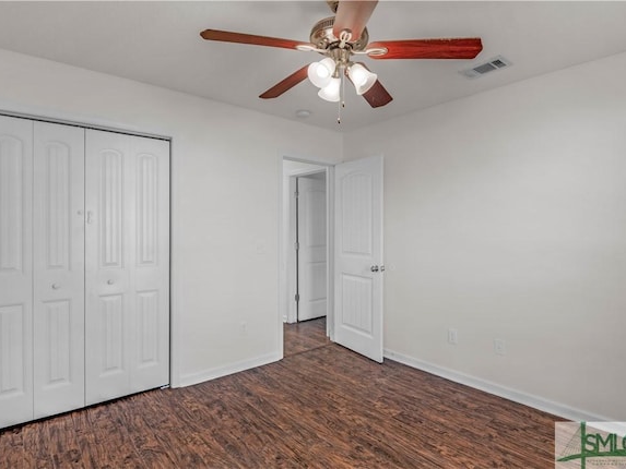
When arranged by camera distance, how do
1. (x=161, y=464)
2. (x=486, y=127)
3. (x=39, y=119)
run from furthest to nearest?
1. (x=486, y=127)
2. (x=39, y=119)
3. (x=161, y=464)

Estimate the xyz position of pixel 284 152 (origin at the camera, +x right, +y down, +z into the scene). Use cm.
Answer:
(-29, -85, 380)

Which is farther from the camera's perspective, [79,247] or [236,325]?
[236,325]

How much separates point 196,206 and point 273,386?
168 centimetres

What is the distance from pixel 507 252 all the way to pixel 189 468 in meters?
2.66

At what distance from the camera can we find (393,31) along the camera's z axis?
82.7 inches

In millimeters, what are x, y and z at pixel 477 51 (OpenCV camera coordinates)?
(768, -851, 1704)

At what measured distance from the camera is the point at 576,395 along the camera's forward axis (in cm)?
255

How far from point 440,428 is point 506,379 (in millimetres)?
831

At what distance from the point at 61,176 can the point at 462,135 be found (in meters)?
3.15

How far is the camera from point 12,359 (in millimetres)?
2458

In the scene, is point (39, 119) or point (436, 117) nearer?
point (39, 119)

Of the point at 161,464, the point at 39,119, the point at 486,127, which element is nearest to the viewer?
the point at 161,464

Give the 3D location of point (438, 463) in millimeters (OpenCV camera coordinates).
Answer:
(718, 1306, 2094)

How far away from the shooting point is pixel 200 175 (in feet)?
10.6

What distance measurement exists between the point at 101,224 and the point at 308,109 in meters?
2.03

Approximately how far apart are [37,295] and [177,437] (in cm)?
136

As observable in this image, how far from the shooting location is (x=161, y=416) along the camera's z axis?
8.66ft

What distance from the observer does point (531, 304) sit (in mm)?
2776

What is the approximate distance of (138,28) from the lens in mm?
2131

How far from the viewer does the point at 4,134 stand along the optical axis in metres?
2.43

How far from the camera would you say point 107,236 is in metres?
2.81

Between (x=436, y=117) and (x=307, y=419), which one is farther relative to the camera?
(x=436, y=117)
